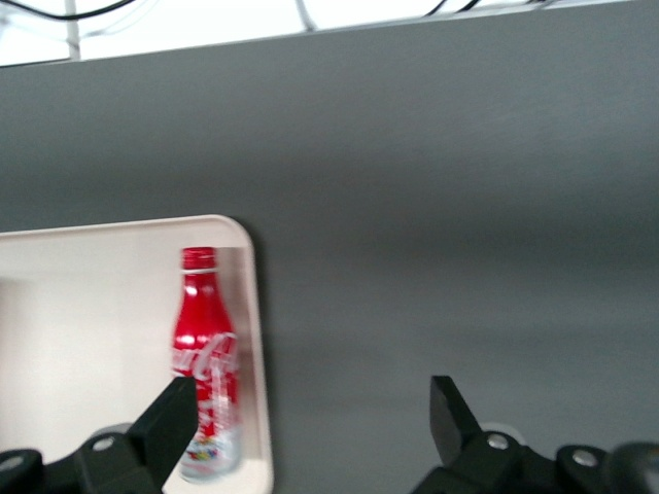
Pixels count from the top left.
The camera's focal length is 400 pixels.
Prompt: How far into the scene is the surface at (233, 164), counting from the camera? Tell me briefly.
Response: About 14.0 inches.

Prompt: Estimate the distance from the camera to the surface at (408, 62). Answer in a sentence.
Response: It's about 13.3 inches away.

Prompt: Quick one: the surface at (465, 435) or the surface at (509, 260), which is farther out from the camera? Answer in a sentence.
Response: The surface at (509, 260) is the more distant one.

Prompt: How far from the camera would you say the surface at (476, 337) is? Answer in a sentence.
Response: It's 13.2 inches away.

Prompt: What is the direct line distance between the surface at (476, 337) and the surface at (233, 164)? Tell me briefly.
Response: Roughly 10.2 inches in a straight line.

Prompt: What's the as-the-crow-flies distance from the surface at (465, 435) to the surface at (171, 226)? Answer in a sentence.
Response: I get 12.8 inches.

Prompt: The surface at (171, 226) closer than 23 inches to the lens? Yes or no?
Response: Yes

